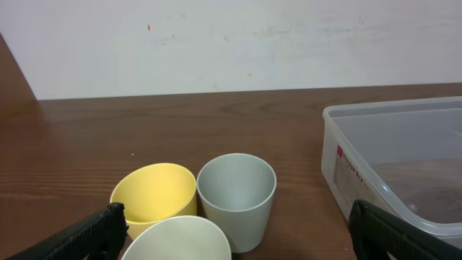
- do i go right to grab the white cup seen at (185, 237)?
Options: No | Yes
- No
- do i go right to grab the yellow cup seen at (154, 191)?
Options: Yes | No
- No
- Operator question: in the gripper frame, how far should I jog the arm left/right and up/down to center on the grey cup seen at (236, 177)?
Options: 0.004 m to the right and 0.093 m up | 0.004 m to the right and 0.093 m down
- 0.004 m to the right and 0.093 m down
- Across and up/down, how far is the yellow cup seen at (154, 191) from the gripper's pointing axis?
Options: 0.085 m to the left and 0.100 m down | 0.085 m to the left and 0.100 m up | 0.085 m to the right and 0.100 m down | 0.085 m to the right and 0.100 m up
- 0.085 m to the left and 0.100 m down
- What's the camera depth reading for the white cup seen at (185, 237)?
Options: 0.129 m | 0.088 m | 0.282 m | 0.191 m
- 0.191 m
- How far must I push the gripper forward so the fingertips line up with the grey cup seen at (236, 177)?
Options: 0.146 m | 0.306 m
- 0.146 m
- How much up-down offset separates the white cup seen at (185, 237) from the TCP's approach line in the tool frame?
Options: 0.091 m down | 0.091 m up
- 0.091 m down
